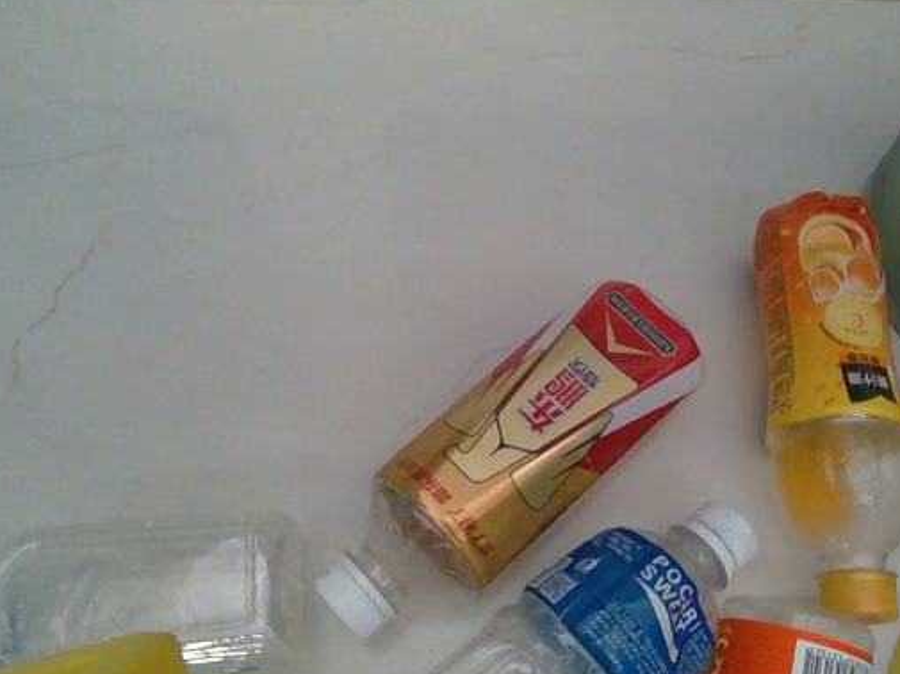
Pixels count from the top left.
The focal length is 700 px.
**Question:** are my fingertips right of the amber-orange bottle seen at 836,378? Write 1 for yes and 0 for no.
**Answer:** 0

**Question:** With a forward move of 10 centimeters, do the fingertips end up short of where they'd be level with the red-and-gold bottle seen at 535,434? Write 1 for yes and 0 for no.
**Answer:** 1

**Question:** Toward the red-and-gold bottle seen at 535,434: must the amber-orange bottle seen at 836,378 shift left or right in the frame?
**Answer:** Left

